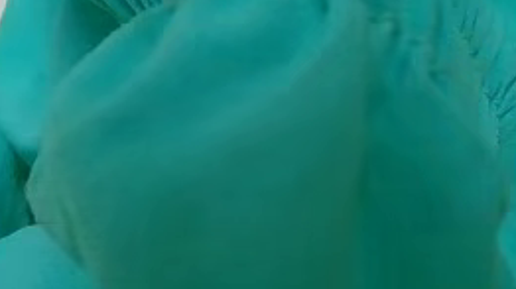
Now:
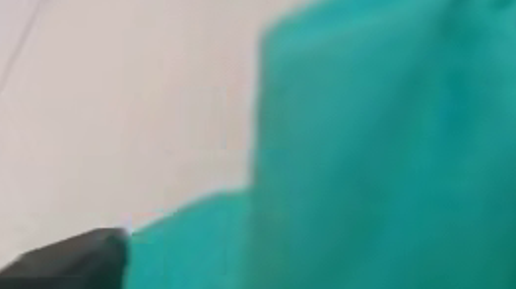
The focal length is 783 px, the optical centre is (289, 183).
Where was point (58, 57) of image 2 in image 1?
out of view
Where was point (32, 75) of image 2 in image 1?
out of view
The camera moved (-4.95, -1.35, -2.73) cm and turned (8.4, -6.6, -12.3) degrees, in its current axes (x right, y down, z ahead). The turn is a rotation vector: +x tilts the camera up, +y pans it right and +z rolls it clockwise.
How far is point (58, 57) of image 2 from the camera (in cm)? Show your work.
In image 1: out of view, so can't triangulate
Depth ≈ 31.2 cm
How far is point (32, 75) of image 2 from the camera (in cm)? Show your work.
In image 1: out of view, so can't triangulate
Depth ≈ 30.7 cm
